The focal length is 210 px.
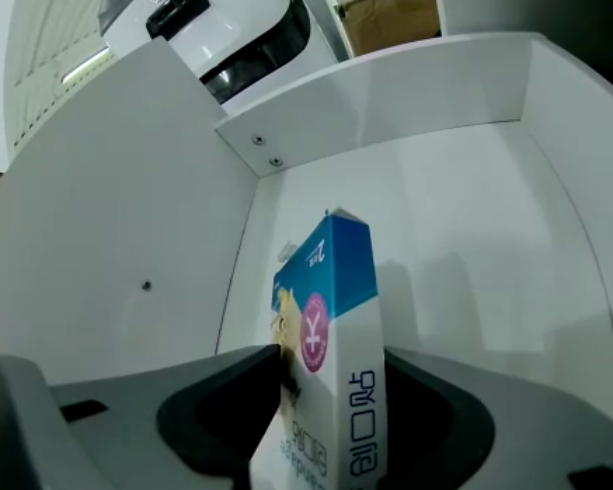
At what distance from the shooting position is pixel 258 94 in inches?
19.81

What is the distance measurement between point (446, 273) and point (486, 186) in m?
0.07

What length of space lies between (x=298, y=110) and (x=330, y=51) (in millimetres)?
573

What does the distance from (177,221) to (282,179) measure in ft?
0.39

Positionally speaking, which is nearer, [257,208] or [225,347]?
[225,347]

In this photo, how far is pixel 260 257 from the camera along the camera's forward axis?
0.19 m

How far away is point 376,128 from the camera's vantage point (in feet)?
0.57

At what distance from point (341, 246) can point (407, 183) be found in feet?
0.36

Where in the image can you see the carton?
[327,348]

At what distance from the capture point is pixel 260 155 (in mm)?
219

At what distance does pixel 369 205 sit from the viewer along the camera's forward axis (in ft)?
0.53

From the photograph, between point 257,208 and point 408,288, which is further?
point 257,208

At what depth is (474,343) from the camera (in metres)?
0.09

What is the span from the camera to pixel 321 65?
0.49 meters

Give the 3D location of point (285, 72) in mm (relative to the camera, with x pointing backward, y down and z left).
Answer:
(-467, -452, 62)

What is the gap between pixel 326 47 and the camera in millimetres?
477

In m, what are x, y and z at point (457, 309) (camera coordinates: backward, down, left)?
(-0.100, 0.037, -0.085)

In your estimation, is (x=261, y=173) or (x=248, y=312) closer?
(x=248, y=312)

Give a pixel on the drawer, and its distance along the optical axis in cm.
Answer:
(493, 236), 10.6 cm
